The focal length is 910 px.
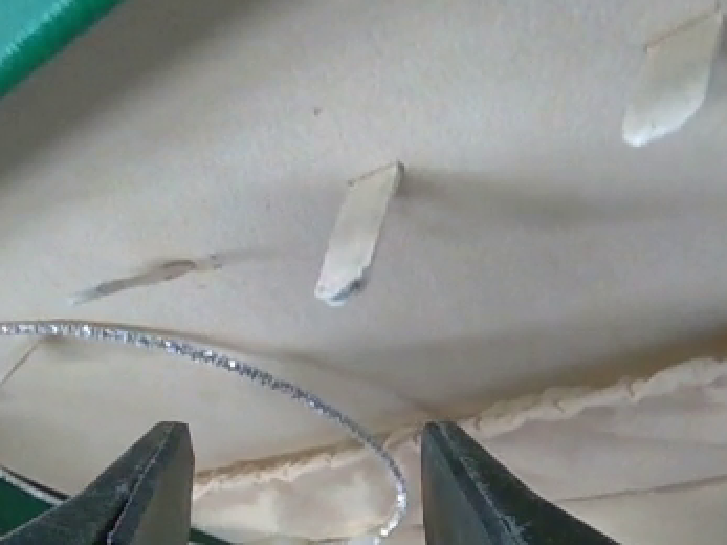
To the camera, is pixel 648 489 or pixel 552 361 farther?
pixel 648 489

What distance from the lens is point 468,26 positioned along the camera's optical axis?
9.7 cm

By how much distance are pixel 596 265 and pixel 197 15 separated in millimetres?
66

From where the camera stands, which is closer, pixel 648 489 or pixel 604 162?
pixel 604 162

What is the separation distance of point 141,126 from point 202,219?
0.065ft

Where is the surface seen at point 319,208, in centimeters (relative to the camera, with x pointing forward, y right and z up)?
(12.5, -0.6, 0.9)

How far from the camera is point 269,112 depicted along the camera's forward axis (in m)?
0.110

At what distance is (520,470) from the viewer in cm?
19.0

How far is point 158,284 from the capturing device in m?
0.144

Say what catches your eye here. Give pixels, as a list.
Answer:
- silver hoop (57, 330)

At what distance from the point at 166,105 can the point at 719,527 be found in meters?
0.144

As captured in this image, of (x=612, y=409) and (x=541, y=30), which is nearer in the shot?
(x=541, y=30)

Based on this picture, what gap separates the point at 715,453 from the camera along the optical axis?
17.5 cm

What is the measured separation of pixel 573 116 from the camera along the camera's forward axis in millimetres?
107

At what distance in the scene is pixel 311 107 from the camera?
0.109 m

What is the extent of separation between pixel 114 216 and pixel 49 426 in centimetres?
9.0

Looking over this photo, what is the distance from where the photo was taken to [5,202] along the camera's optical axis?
12.9cm

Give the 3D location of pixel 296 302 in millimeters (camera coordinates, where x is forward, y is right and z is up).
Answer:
(146, -11, -5)
